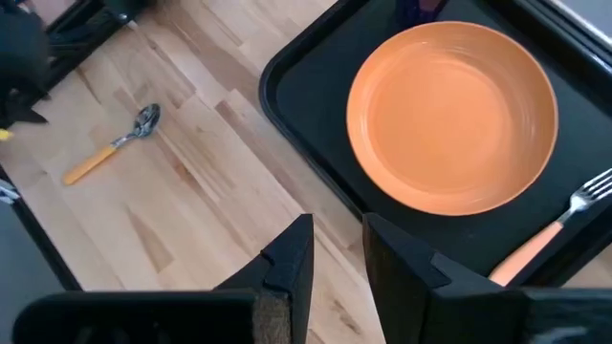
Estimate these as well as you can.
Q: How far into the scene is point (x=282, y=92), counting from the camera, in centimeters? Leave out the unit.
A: 45.0
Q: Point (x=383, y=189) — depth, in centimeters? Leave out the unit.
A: 37.7
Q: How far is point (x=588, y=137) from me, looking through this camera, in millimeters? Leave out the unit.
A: 387
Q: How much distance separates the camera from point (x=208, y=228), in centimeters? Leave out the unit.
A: 43.6
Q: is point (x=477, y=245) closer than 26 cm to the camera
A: No
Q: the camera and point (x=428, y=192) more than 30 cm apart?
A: Yes
